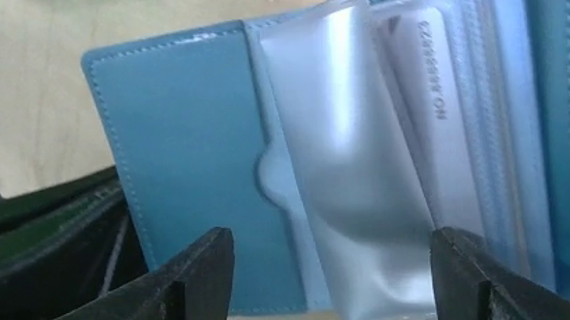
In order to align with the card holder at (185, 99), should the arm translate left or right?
left
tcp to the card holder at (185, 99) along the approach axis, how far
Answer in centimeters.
4.9
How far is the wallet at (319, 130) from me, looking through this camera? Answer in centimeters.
15.4
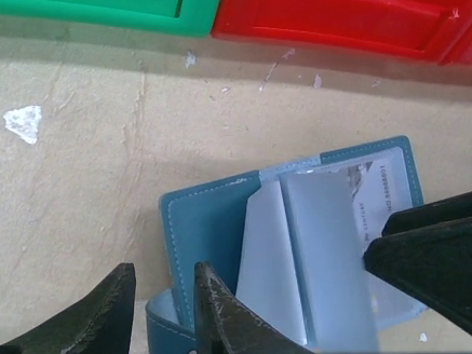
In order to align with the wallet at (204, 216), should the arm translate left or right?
right
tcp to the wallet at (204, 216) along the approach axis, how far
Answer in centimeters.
3.6
